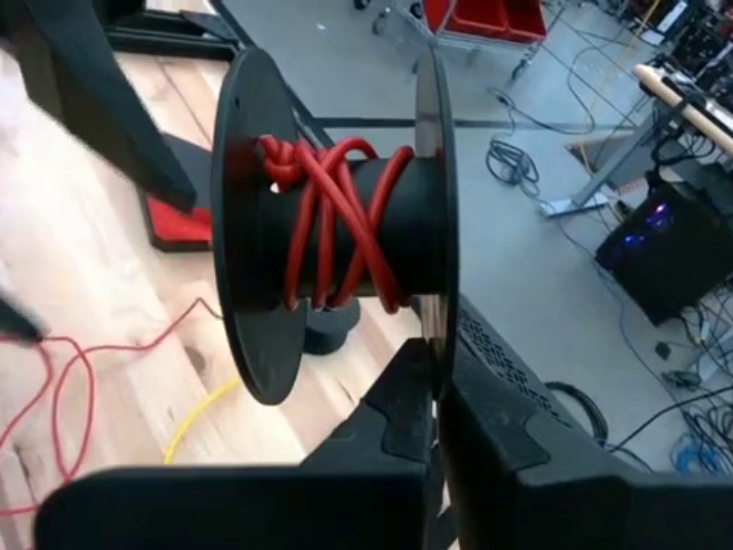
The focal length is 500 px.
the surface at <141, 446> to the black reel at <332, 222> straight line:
0.3 m
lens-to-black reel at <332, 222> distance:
0.1 m
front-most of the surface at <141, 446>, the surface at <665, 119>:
the surface at <141, 446>
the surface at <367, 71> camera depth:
2.7 m
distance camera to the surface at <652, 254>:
2.2 m
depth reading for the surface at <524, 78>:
3.7 m
